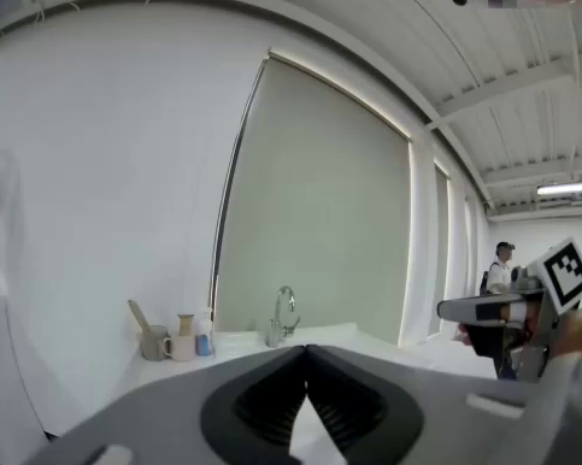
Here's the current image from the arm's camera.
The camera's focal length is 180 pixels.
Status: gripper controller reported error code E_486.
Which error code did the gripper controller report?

The gripper controller reported error code E_486.

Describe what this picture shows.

A gripper's dark fingers point toward a white counter with a curved metal faucet, some mugs and a bottle, in front of a tall window with its blind down, while a person in a dark cap and another device with a black-and-white marker appear on the right.

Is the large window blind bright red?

No, the blind is a pale grey-green colour.

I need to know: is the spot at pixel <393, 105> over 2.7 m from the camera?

Nope.

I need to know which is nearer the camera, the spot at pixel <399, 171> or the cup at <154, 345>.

cup at <154, 345>

